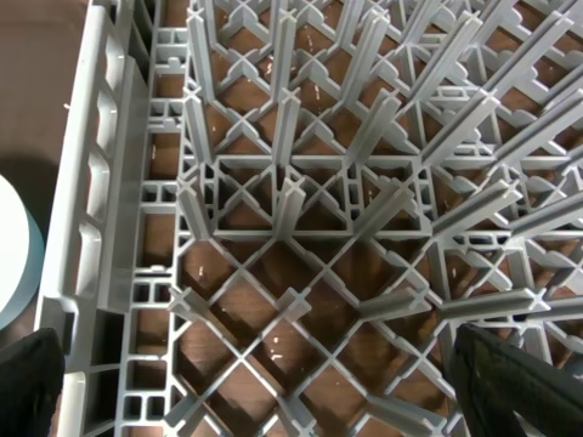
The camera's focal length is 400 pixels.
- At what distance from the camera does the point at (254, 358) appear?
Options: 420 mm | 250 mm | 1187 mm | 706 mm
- 250 mm
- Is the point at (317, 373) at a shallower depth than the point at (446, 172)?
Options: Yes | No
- Yes
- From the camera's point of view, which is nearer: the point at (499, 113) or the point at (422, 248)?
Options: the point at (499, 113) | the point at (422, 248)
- the point at (422, 248)
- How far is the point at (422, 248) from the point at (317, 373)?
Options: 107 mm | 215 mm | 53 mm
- 107 mm
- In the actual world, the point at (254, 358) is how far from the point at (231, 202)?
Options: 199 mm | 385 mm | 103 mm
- 103 mm
